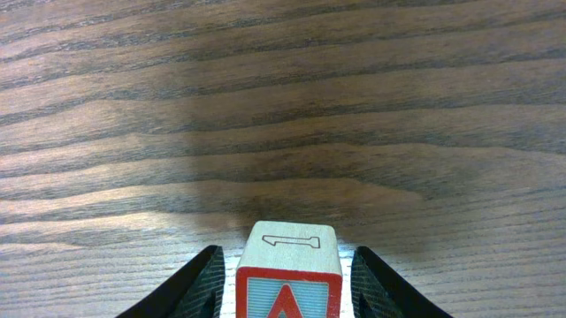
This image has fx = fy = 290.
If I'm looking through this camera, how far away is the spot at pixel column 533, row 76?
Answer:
9.3 centimeters.
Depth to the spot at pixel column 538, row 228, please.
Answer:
10.3 centimeters.
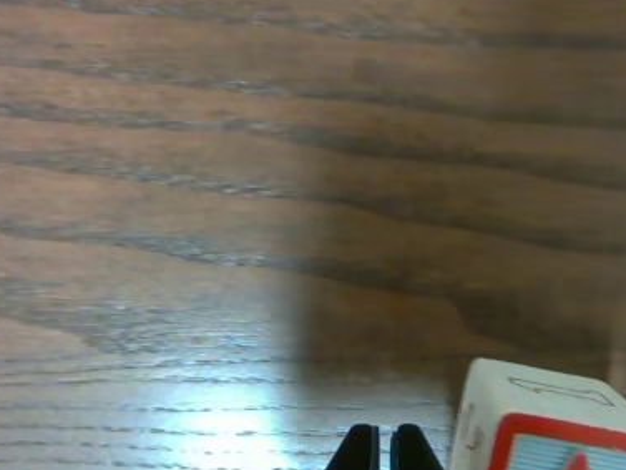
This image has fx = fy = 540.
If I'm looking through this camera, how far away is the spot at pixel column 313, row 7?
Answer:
11.1 centimeters.
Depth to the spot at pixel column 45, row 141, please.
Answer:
11.9 centimeters.
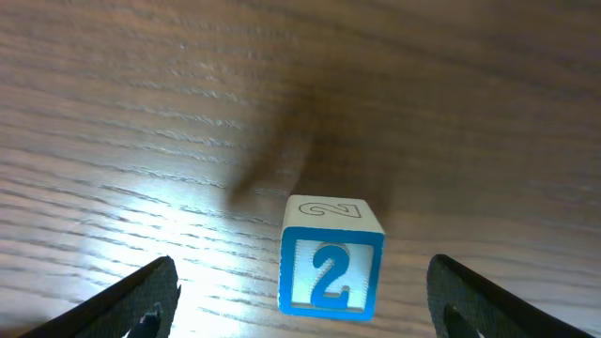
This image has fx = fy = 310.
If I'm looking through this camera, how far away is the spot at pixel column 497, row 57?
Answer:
10.6 centimeters.
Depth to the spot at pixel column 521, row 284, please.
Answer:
12.4 centimeters.
